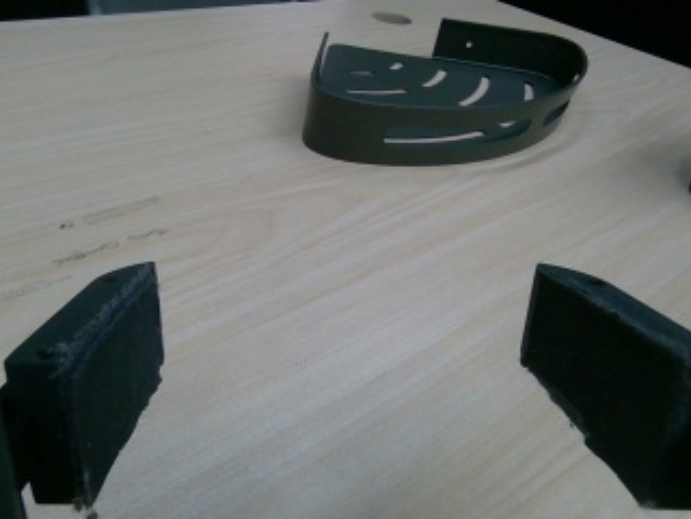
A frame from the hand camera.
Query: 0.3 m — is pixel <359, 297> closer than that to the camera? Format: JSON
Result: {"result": true}
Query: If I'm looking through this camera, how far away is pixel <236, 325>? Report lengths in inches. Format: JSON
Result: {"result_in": 7.7}
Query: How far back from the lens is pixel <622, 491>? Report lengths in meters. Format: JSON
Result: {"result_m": 0.172}
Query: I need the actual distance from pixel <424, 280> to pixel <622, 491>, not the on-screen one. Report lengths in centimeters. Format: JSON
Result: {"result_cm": 11.1}
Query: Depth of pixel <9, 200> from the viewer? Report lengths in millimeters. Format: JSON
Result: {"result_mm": 228}
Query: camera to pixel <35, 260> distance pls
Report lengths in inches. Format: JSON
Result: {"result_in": 8.0}
